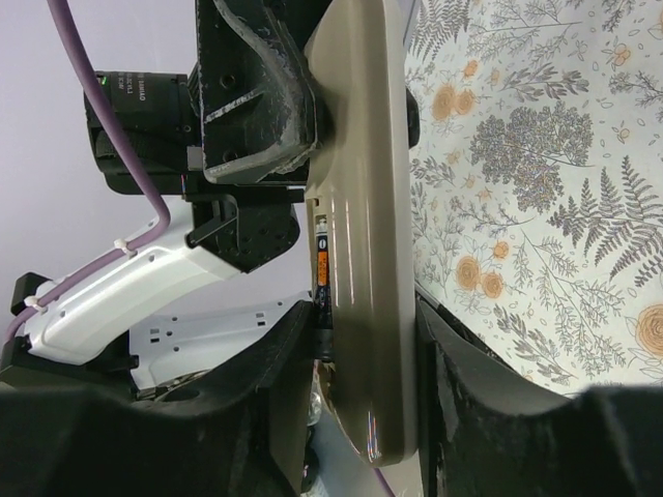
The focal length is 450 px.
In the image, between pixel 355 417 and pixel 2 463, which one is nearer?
pixel 2 463

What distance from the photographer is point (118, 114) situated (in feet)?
0.81

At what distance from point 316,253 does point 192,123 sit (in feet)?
0.51

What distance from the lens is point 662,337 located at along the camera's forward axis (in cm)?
31.3

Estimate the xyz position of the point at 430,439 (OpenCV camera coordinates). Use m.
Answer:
(0.024, 0.045, 0.104)

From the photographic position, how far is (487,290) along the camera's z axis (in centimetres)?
47.6

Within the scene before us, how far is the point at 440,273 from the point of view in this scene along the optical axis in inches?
21.68

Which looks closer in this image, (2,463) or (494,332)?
(2,463)

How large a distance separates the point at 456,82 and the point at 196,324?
41.1 cm

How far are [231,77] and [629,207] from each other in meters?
0.32

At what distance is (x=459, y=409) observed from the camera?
2.83 inches

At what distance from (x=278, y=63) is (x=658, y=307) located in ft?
1.10

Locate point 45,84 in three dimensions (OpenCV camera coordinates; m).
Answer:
(-0.362, -0.208, 0.595)

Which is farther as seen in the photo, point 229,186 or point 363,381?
point 229,186

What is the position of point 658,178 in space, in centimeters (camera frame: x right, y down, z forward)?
(25.0, -5.4, 32.2)

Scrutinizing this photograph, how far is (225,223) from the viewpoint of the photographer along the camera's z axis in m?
0.31

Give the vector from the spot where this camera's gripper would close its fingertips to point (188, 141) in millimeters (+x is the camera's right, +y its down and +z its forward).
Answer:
(-92, -81, 113)

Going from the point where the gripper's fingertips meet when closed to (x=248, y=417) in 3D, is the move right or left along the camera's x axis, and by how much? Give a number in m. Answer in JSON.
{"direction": "left", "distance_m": 0.023}

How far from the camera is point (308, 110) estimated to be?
120 millimetres

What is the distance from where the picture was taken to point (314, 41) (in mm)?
130

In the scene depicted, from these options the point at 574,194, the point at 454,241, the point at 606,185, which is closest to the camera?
the point at 606,185

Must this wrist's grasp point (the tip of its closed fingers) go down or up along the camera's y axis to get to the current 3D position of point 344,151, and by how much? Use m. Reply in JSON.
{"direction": "up", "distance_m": 0.047}

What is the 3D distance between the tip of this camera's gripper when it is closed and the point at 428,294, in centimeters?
43.6

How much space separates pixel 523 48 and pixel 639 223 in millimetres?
222

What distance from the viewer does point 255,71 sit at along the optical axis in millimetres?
164

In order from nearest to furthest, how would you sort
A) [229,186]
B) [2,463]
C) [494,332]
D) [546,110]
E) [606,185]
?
[2,463] < [229,186] < [606,185] < [546,110] < [494,332]

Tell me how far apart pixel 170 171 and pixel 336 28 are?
0.18 m
